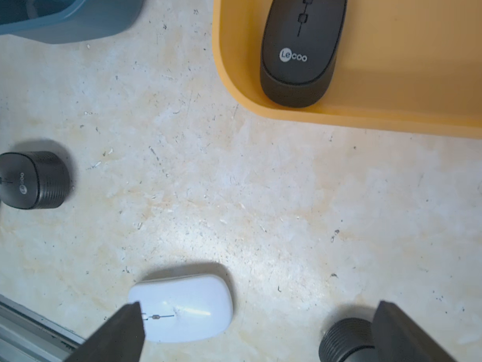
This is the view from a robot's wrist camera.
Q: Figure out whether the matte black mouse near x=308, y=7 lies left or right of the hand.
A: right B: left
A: A
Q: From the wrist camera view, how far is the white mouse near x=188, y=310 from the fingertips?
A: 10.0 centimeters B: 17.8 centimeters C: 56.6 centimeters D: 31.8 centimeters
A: B
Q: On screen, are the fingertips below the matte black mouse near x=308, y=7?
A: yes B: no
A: A
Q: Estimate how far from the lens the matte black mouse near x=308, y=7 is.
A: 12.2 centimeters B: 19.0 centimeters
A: B
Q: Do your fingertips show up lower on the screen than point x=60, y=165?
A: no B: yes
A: B
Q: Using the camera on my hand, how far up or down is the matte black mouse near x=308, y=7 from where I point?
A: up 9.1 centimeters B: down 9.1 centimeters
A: A
